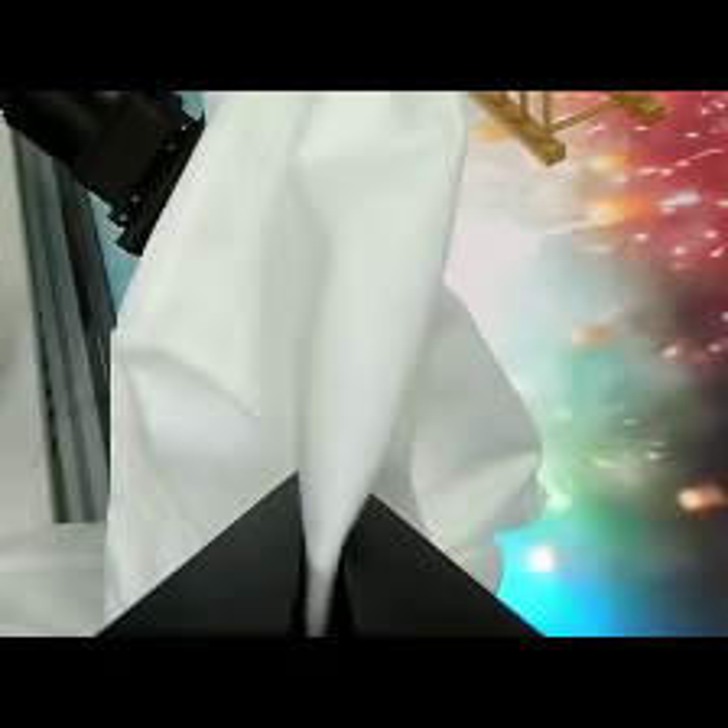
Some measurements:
Query: What's the camera's distance to pixel (593, 599)?
Result: roughly 16.9 inches
Query: What's the straight distance from pixel (534, 349) over to pixel (593, 599)?
Result: roughly 8.0 inches
Query: Which object has the greater depth, pixel (485, 177) or pixel (628, 576)?
Result: pixel (485, 177)
Query: Find the depth of pixel (622, 203).
Result: roughly 25.4 inches
Query: Pixel (570, 154) — depth?
Result: roughly 27.8 inches
Query: From this vantage point, how far off is pixel (534, 349)?
Result: roughly 22.1 inches
